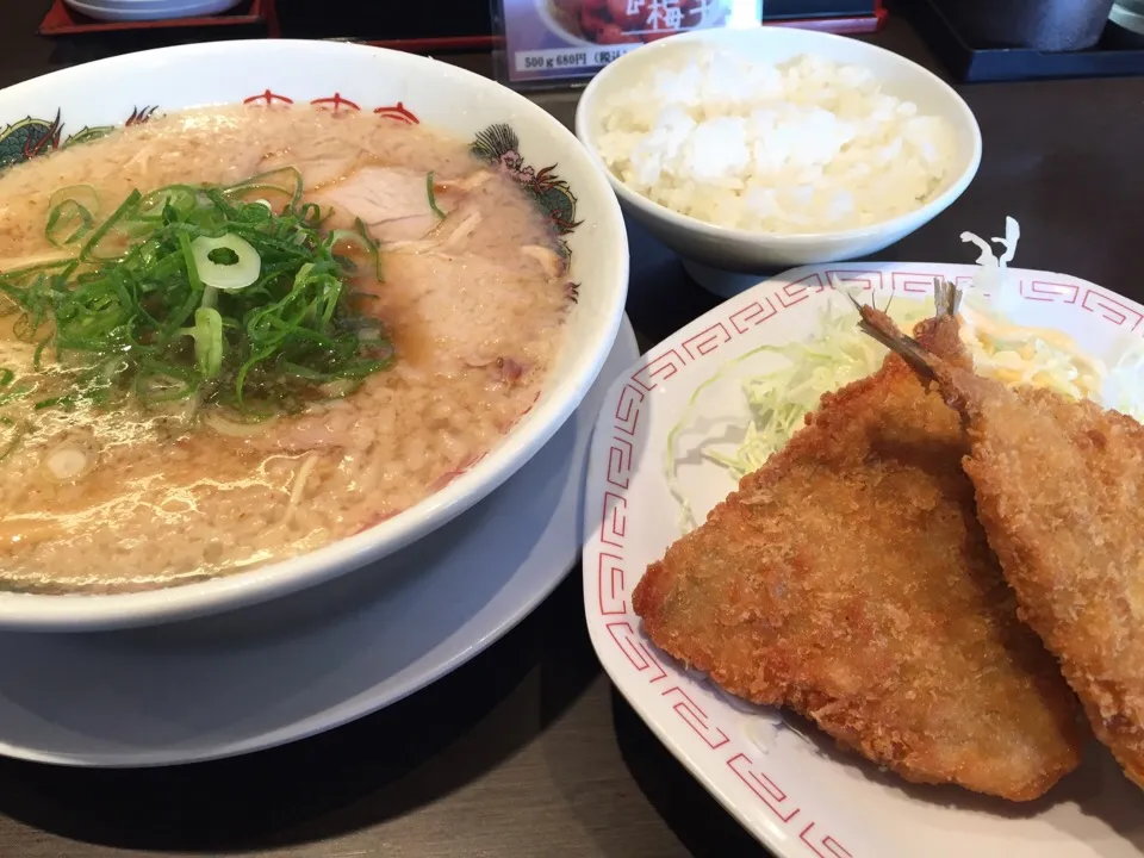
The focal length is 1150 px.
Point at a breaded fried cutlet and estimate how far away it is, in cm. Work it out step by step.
Pixel: (872, 595)
Opposite edges: (765, 466), (1033, 795)
Size in the image = √((1033 - 765)² + (795 - 466)²) = 424 px
True size ≈ 9.5 cm
Distance from the camera = focal length × true size / size in the image = 1150 × 9.5 / 424 = 25.8 cm
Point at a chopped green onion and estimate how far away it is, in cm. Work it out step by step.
Pixel: (227, 269)
Opposite edges: (191, 250), (260, 273)
Size in the image = √((260 - 191)² + (273 - 250)²) = 73 px
True size ≈ 1.7 cm
Distance from the camera = focal length × true size / size in the image = 1150 × 1.7 / 73 = 26.8 cm
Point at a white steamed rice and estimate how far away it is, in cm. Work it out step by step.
Pixel: (772, 145)
Opposite edges: (604, 128), (951, 160)
Size in the image = √((951 - 604)² + (160 - 128)²) = 348 px
True size ≈ 11.4 cm
Distance from the camera = focal length × true size / size in the image = 1150 × 11.4 / 348 = 37.7 cm
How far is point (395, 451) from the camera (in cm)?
25.9
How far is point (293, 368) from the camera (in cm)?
27.2
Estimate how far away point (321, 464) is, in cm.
25.7
